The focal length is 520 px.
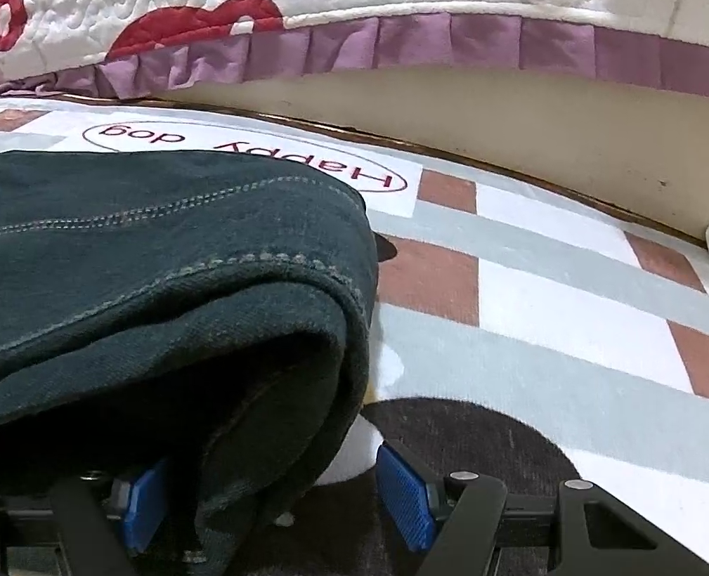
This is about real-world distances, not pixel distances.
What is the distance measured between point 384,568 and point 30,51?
58.5 centimetres

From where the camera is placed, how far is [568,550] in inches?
2.61

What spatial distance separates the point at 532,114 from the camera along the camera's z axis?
0.415m

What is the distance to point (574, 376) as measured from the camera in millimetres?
237

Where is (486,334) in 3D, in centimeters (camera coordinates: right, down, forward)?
(6.5, 2.2, 25.1)

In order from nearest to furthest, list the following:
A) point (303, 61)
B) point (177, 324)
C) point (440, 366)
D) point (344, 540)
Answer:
point (177, 324) < point (344, 540) < point (440, 366) < point (303, 61)

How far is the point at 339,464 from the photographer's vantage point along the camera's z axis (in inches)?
6.68

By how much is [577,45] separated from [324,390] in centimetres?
38.8

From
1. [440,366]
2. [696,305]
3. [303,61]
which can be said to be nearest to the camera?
[440,366]

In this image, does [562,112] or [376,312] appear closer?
[376,312]

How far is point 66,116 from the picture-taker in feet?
1.376

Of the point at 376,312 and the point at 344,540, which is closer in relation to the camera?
the point at 344,540

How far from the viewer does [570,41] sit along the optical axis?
0.363 metres

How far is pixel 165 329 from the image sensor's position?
0.327 ft

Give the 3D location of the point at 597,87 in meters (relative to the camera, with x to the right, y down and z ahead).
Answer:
(0.209, -0.170, 0.383)

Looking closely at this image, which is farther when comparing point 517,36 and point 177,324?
point 517,36

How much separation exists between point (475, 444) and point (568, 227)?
0.806 ft

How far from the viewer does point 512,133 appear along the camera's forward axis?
0.430m

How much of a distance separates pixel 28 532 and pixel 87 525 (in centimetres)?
1.9

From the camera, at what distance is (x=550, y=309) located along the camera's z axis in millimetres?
281

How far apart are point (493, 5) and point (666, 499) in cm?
36.5

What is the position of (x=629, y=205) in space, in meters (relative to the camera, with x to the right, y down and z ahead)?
(0.262, -0.080, 0.439)

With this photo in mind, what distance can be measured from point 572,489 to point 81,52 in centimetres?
55.7
